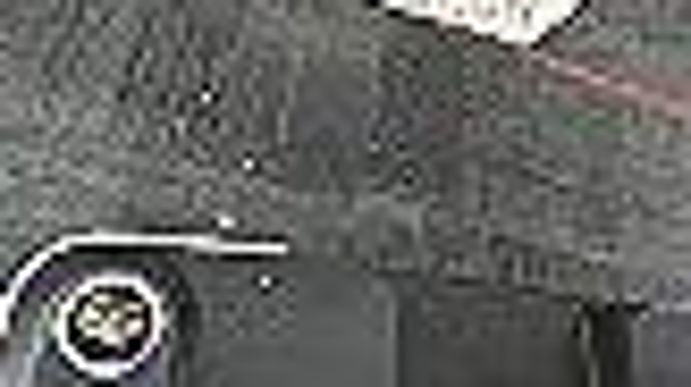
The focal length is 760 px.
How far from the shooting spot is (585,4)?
3.303 ft

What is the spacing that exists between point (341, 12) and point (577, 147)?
34.4 centimetres

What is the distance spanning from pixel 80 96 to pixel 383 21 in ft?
1.125

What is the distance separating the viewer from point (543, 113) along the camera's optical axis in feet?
3.069

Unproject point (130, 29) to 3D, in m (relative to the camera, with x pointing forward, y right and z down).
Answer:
(0.788, -0.213, -0.166)

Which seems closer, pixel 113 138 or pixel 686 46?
pixel 113 138

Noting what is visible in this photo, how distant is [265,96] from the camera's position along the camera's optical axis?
0.818 meters

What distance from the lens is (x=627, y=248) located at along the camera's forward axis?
92.6 cm

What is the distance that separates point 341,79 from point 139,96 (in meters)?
0.215

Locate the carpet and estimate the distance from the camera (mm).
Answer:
(181, 88), 790 mm

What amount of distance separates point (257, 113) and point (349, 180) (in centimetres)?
12.1

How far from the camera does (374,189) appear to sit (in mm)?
834

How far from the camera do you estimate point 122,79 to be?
0.773 metres

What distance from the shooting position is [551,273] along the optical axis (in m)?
0.881

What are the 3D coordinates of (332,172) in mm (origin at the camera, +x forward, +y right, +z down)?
(823, -11, -23)

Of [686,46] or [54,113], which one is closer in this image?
[54,113]

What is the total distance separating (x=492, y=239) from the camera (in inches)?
34.11
